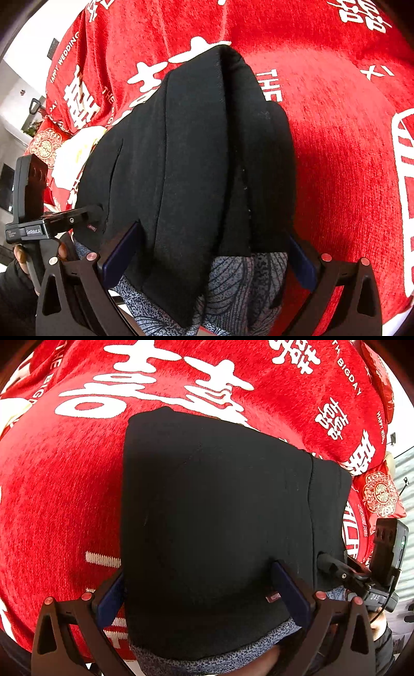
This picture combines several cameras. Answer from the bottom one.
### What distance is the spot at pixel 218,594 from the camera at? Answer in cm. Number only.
9.0

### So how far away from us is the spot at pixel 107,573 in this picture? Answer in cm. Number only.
9.8

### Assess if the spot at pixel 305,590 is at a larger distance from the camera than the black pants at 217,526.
No.

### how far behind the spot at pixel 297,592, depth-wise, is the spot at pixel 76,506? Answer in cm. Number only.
3.1

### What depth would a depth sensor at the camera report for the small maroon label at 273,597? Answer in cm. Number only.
9.4

